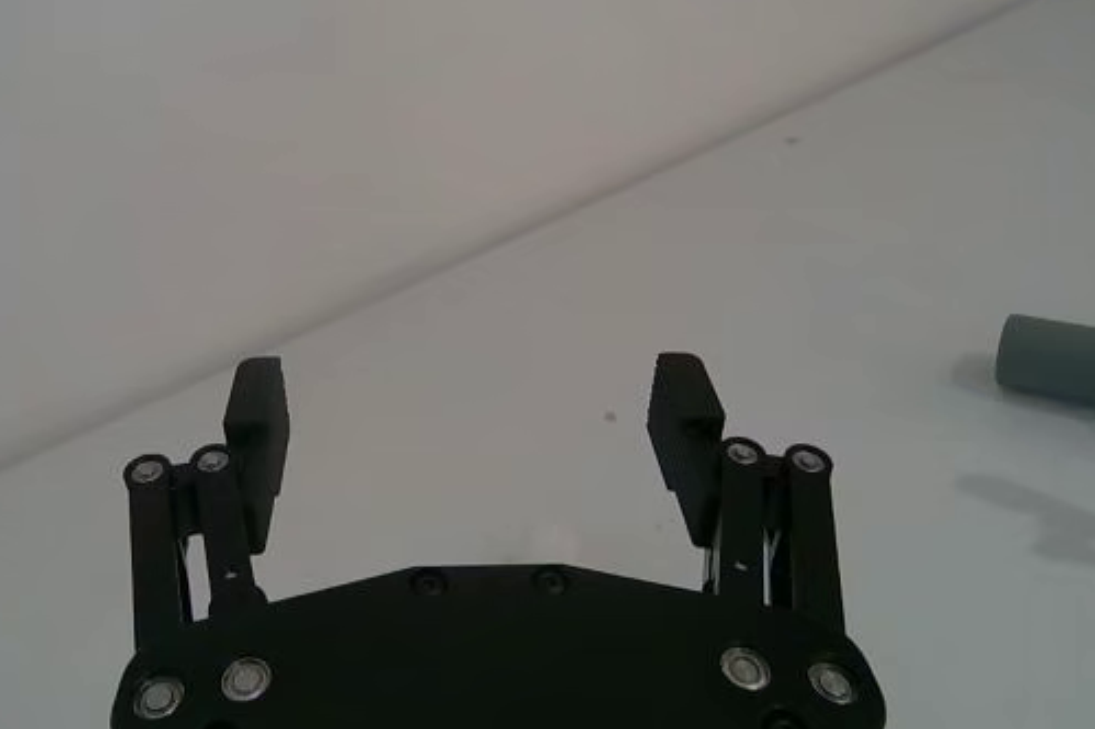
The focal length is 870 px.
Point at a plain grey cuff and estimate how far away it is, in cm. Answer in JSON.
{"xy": [1069, 361], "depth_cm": 31.5}
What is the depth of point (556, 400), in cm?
41.0
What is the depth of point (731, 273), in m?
0.459
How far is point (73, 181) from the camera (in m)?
0.409
